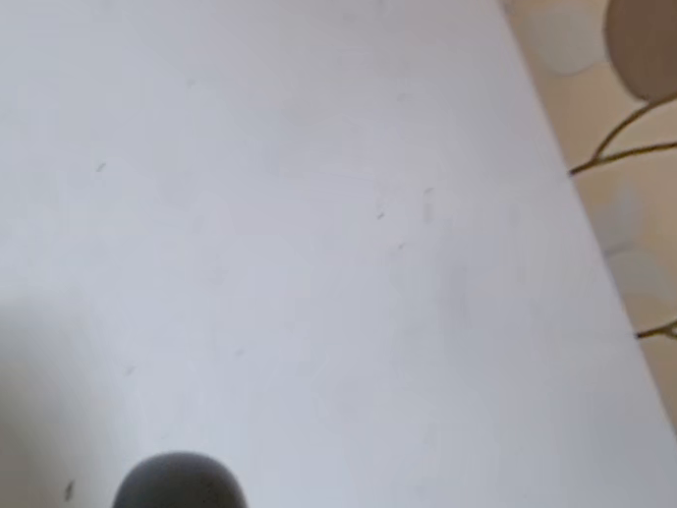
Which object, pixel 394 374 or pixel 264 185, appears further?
pixel 394 374

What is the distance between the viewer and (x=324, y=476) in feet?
0.62

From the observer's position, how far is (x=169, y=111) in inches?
7.18

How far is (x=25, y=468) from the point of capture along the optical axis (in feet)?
0.37

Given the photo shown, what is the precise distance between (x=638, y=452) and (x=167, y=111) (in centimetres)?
40.0

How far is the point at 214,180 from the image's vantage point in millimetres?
190

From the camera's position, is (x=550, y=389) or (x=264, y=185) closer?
(x=264, y=185)

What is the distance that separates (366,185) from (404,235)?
27 mm

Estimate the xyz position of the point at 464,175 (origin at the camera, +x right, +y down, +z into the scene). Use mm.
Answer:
(60, -37, 371)

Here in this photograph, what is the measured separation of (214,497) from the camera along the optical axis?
0.307 feet

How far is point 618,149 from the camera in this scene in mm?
617

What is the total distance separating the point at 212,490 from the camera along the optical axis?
94 millimetres

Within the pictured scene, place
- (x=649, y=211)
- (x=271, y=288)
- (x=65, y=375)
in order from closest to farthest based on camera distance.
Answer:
(x=65, y=375)
(x=271, y=288)
(x=649, y=211)

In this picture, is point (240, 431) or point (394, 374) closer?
point (240, 431)

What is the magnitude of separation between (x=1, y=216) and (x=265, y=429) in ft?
0.28

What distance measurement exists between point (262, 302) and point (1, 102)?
0.289ft

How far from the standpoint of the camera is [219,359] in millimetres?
167

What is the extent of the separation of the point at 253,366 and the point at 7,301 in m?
0.07

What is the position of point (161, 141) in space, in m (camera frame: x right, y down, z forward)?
(-0.049, -0.029, 0.175)

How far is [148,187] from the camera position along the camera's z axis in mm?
165

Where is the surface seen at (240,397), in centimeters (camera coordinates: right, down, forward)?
(-2.7, 3.5, 16.9)

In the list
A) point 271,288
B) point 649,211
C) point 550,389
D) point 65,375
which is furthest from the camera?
point 649,211

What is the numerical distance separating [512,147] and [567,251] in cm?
7.9
